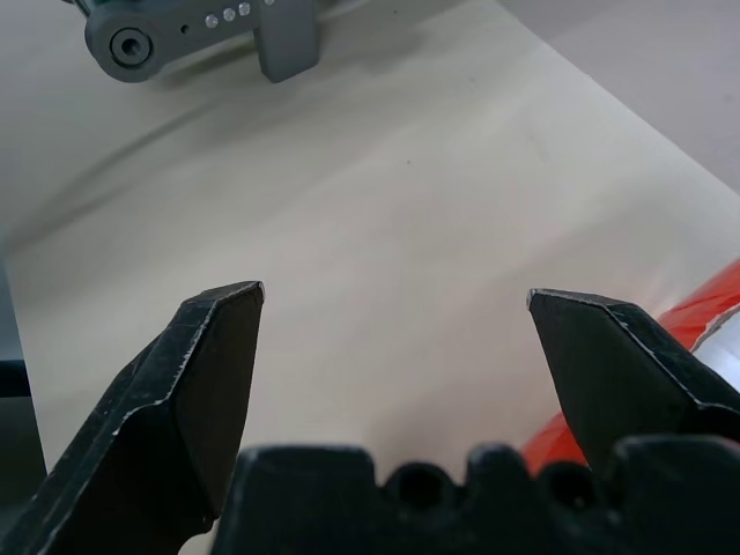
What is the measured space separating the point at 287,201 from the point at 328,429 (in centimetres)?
13.1

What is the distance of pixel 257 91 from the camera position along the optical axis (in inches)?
11.32

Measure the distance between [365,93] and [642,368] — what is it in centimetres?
26.0

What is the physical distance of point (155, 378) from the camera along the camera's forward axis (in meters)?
0.061

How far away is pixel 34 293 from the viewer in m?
0.214

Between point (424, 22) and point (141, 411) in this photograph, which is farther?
point (424, 22)

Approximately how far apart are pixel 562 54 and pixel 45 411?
0.365 meters

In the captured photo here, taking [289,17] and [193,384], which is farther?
[289,17]

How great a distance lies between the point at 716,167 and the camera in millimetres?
259

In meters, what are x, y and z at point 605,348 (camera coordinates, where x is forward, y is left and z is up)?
(0.074, -0.040, -0.012)

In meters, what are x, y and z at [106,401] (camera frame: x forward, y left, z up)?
(0.059, 0.033, -0.016)

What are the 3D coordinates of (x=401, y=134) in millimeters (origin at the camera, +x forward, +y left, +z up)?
(268, -22, 84)

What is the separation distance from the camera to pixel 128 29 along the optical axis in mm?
216

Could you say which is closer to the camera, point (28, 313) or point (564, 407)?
point (564, 407)

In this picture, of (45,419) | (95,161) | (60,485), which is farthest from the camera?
(95,161)

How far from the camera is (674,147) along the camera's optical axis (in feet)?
0.868

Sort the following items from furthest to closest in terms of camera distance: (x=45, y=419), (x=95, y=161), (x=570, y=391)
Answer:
(x=95, y=161) > (x=45, y=419) > (x=570, y=391)

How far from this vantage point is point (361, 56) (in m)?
0.307

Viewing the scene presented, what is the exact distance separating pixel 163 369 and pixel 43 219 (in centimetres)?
22.8

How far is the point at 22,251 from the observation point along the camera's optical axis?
22.6 centimetres

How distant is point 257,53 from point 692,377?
317mm

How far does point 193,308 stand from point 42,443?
15.7 cm

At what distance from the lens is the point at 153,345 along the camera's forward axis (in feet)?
0.225
